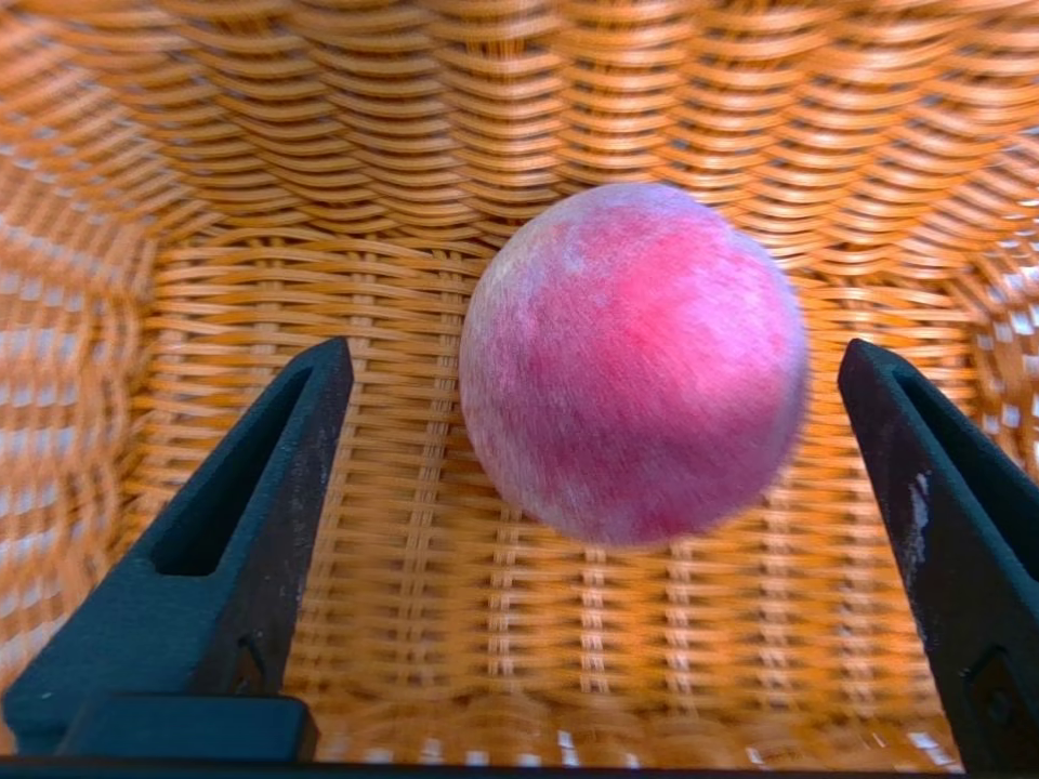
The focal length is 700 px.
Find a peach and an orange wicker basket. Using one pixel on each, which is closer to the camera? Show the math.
Peach: pixel (635, 339), depth ≈ 11.8 cm
Orange wicker basket: pixel (168, 187), depth ≈ 17.3 cm
Depths: 11.8 < 17.3
Answer: peach
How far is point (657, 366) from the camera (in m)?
0.12
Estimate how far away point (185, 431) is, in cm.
18.5
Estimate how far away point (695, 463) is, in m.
0.12
